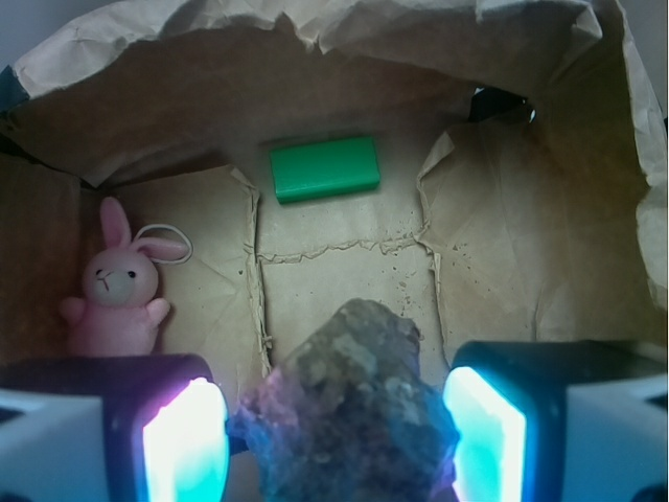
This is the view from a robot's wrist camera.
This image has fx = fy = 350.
1. Would the green rectangular block near x=328, y=167 have to shift right in the image to move horizontally toward the pink plush bunny?
no
2. Moving from the green rectangular block near x=328, y=167 to the pink plush bunny, does the horizontal pixel coordinate increase?
no
3. If the gripper ignored the item closer to the image's top edge, which of the pink plush bunny or the green rectangular block near x=328, y=167 would it pick?
the pink plush bunny
